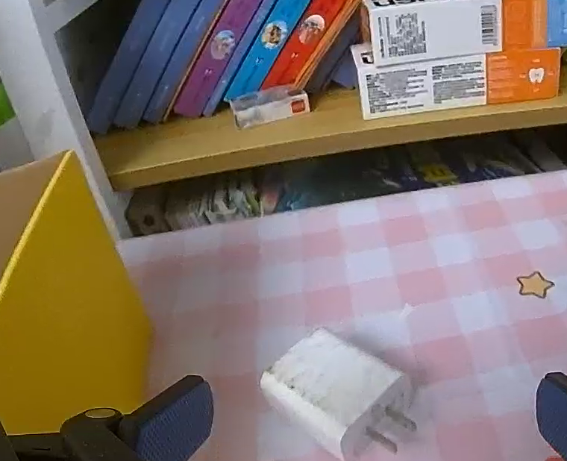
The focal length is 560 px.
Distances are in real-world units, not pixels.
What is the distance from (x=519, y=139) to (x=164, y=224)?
35.1cm

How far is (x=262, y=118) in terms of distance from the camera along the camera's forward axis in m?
0.399

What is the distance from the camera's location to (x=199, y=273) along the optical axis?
0.346 metres

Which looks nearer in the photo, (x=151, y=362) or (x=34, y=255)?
(x=34, y=255)

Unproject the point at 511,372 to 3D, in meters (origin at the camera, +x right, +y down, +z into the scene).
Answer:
(0.105, 0.067, 0.238)

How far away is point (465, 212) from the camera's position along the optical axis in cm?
33.9

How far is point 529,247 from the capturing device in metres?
0.302

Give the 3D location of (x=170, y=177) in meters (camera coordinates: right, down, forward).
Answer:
(-0.082, -0.038, 0.395)

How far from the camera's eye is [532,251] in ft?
0.980

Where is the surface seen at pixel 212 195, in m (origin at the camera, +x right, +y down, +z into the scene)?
(-0.059, -0.029, 0.453)

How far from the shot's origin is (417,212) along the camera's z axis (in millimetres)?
349

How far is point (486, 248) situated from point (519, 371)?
9.1cm

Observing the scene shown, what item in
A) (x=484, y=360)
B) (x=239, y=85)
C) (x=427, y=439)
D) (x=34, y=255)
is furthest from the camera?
(x=239, y=85)

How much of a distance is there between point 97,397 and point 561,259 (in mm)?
253

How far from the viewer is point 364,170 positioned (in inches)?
19.01

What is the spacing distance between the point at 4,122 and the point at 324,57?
26.6 cm

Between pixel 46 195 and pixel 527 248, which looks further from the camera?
pixel 527 248

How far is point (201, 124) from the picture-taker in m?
0.426

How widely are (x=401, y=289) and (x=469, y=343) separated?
0.177ft

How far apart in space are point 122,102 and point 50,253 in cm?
24.8

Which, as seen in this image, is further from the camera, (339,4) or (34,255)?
(339,4)

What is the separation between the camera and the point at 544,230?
310 mm

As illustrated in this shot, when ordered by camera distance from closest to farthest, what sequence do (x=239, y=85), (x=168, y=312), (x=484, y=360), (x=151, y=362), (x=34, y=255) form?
(x=34, y=255)
(x=484, y=360)
(x=151, y=362)
(x=168, y=312)
(x=239, y=85)
